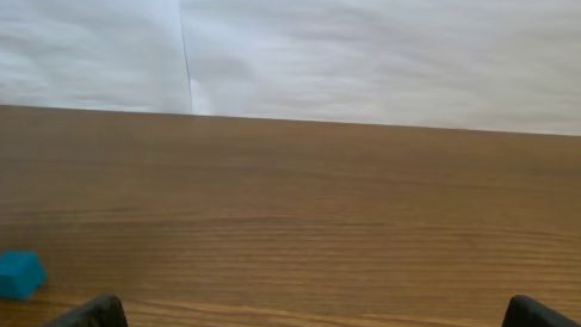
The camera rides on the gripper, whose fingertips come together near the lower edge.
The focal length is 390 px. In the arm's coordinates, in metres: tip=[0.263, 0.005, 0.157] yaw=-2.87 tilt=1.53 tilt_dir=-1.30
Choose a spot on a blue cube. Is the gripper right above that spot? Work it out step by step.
Blue cube: at (14, 273)
Where the gripper would land: below the image
Offset right in the image ≈ -0.233 m
Offset up in the image ≈ 0.154 m
Image right, in the arm's axes = (cos(yaw), sin(yaw)) = (cos(-2.87), sin(-2.87)) = (-0.963, -0.268)
Image up, in the arm's axes = (-sin(yaw), cos(yaw)) = (0.268, -0.963)
Move = offset right * image right + offset up * image up = -0.233 * (-0.963, -0.268) + 0.154 * (0.268, -0.963) = (0.266, -0.086) m
Goal = tip + move = (0.263, 0.005) + (0.266, -0.086) = (0.529, -0.081) m
Length of the move = sqrt(0.266^2 + (-0.086)^2) = 0.280 m
Lined up (within 0.02 m)? 0.280 >= 0.02, so no
